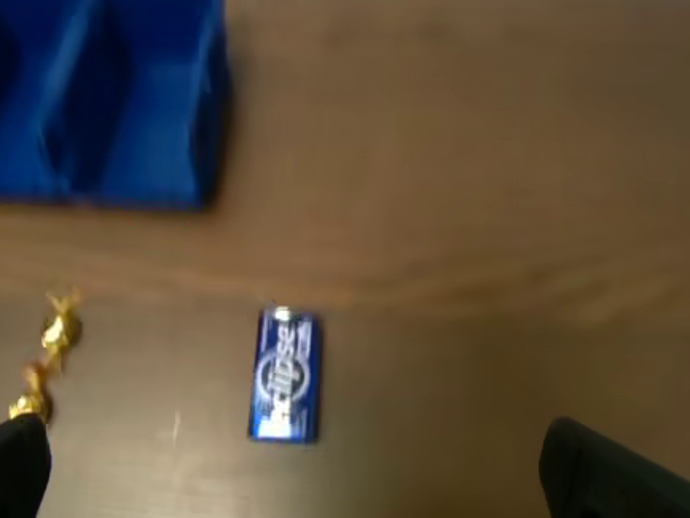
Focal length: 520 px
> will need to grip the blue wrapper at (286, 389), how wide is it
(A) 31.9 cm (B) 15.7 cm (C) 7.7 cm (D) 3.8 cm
D
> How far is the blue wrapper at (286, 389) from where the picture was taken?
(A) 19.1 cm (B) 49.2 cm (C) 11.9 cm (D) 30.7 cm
D
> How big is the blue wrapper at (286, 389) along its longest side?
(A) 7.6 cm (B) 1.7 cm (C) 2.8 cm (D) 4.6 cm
A
